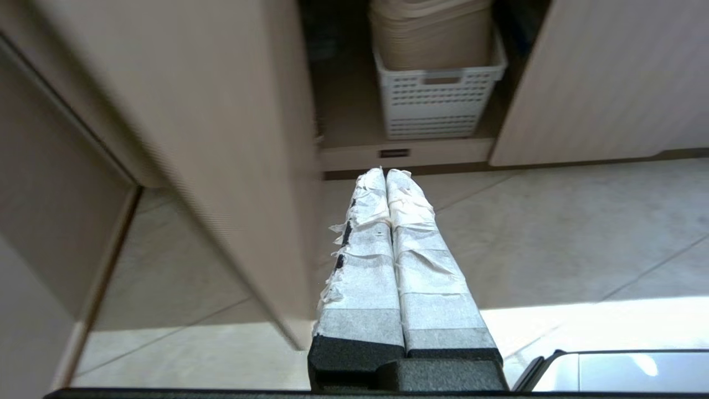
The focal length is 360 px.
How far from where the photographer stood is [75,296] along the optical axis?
70.7 centimetres

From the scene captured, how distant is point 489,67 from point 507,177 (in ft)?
1.007

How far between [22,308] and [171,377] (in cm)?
27.1

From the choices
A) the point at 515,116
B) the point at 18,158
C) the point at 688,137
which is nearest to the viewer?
the point at 18,158

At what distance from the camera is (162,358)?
69.0cm

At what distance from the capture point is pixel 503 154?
83.5 centimetres

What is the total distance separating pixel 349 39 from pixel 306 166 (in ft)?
2.102

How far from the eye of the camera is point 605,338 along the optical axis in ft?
2.217

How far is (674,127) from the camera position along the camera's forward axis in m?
0.777

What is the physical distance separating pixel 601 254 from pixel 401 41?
61.9 cm

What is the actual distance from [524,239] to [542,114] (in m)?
0.273

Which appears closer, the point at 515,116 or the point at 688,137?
the point at 515,116

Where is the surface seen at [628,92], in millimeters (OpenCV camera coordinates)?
(534, -218, 696)

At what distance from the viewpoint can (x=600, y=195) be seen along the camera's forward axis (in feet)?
2.831

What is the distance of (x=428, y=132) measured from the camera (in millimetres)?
875

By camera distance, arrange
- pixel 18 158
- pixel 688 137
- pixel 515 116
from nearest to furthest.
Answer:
pixel 18 158
pixel 515 116
pixel 688 137

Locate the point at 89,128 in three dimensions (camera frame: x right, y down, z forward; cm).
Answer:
(-55.5, -15.9, 74.7)

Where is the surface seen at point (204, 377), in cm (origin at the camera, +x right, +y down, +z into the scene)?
(-28.1, 32.3, 66.9)

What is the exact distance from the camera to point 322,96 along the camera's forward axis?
3.274 ft

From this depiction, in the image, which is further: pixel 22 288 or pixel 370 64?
pixel 370 64

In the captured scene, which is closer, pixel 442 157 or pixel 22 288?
pixel 22 288

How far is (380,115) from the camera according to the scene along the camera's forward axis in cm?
93.5

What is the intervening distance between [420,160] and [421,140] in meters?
0.049
